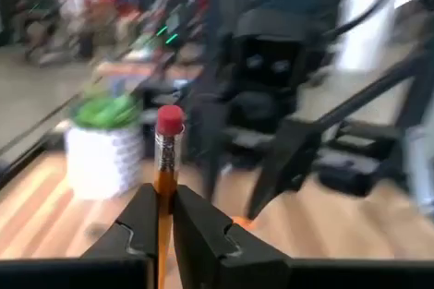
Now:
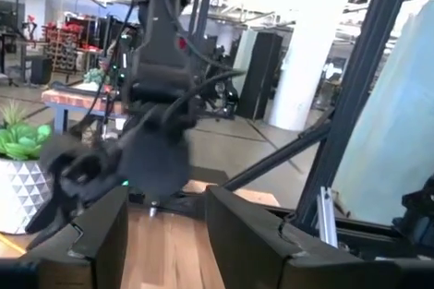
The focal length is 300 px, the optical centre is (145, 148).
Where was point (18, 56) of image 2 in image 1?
[62, 35]
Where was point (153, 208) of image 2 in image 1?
[229, 165]
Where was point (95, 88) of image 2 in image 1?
[144, 55]
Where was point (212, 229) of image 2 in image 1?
on the gripper
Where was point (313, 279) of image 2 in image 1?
on the gripper
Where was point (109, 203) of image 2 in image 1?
on the gripper
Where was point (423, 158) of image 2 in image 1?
out of view
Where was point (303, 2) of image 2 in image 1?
out of view
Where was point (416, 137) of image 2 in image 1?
out of view
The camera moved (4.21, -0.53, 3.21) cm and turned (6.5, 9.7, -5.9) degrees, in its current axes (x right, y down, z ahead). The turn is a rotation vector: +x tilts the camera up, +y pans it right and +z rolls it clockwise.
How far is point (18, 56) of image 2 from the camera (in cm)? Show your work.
In image 1: (62, 35)
Lens distortion: small
With the camera's turn undone = (62, 35) rotated by (-6.5, -9.7, 5.9) degrees = (19, 56)
Shift in x = 19 − 18 = 1 px, too small to triangulate
Depth ≈ 565.9 cm
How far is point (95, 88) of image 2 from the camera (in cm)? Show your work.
In image 1: (144, 55)
Lens distortion: small
With the camera's turn undone = (144, 55) rotated by (-6.5, -9.7, 5.9) degrees = (101, 88)
Shift in x = 101 − 95 = 6 px, too small to triangulate
Depth ≈ 178.4 cm
